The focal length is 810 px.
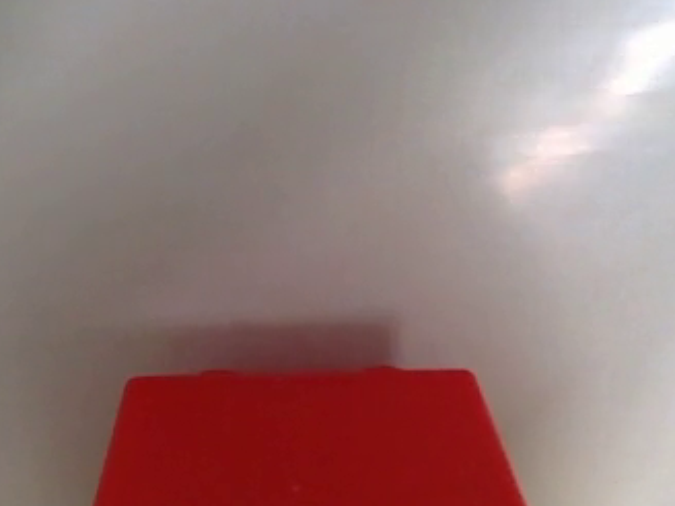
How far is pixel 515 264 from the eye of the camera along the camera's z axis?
0.079 m

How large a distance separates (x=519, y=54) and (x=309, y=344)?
0.033m

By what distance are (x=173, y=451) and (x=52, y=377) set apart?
2.2cm

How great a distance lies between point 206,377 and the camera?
0.238 ft

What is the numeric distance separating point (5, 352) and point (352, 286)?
0.114ft

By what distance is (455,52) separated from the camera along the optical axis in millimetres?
70

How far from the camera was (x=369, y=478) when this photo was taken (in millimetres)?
61

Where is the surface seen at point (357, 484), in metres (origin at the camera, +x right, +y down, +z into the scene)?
(0.001, 0.018, 0.061)

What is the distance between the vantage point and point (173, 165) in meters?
0.072

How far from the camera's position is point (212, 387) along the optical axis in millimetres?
71

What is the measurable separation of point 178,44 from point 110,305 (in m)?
0.025

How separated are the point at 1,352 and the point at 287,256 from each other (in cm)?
3.0

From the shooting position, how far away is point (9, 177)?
71 mm

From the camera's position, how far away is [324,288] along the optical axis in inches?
3.07

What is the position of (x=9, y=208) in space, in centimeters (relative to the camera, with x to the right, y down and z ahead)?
(-3.0, -0.4, 7.2)

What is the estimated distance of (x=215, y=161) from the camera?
72 mm

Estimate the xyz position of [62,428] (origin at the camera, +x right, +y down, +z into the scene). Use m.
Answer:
(-0.029, 0.018, 0.082)
